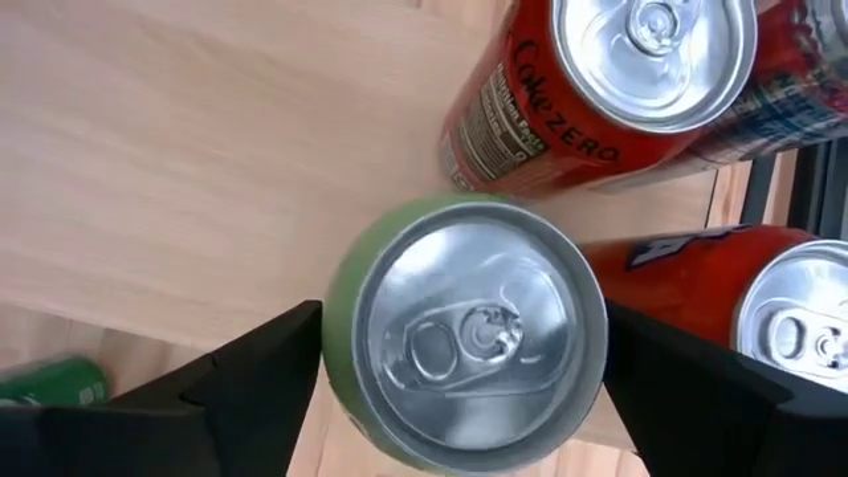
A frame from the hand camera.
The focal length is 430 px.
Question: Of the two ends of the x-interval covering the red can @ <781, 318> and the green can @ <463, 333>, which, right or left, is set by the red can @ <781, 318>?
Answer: Right

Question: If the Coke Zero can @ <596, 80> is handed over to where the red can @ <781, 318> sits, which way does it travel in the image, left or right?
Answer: Right

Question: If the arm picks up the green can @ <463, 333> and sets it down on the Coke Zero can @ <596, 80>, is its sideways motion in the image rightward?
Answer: Yes

